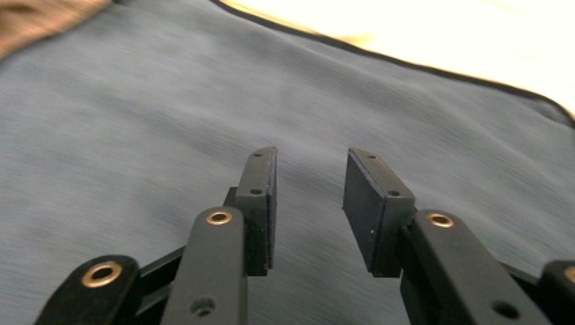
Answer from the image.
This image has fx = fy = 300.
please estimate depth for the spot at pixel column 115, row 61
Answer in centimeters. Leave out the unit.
21
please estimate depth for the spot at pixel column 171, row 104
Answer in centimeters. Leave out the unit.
19
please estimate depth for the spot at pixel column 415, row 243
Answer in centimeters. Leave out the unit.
6
